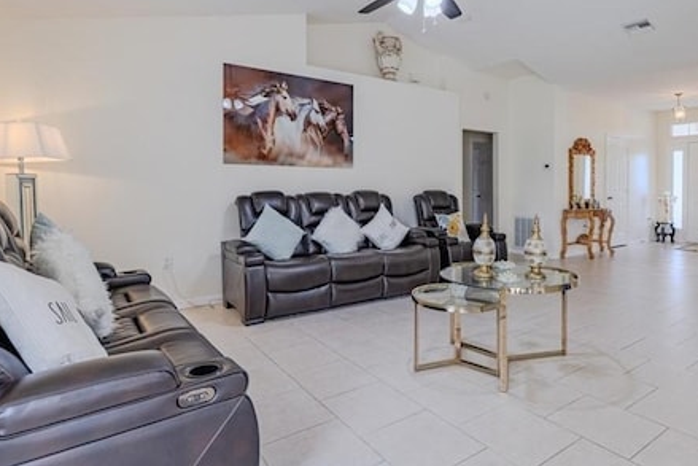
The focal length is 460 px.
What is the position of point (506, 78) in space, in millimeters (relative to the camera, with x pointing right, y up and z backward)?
(2544, 2489, -6921)

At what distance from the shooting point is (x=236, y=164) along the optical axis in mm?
4640

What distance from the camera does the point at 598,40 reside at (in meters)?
4.84

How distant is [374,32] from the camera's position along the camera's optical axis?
558cm

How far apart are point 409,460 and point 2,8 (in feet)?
13.5

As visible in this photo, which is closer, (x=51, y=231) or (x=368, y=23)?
(x=51, y=231)

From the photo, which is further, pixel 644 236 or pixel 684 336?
pixel 644 236

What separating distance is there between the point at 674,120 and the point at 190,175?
27.4 ft

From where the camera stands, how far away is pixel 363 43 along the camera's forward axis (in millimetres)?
5554

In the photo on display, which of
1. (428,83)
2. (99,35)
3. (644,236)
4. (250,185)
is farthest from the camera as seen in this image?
(644,236)

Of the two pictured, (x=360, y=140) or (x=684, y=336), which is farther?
(x=360, y=140)

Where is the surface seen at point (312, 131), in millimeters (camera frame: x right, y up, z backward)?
(-373, 1120, -4972)

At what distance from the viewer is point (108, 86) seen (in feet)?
13.4

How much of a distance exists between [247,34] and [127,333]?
333 cm

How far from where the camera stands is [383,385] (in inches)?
105

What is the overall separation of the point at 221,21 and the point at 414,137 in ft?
8.46

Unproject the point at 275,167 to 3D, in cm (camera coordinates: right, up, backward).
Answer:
(-74, 70, -486)

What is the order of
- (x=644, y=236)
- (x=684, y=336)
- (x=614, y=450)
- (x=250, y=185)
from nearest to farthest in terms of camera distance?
1. (x=614, y=450)
2. (x=684, y=336)
3. (x=250, y=185)
4. (x=644, y=236)

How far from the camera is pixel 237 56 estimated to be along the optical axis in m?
4.53

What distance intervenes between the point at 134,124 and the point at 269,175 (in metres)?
1.28

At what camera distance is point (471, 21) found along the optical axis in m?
5.13

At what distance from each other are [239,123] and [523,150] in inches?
179

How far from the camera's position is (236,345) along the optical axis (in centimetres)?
344
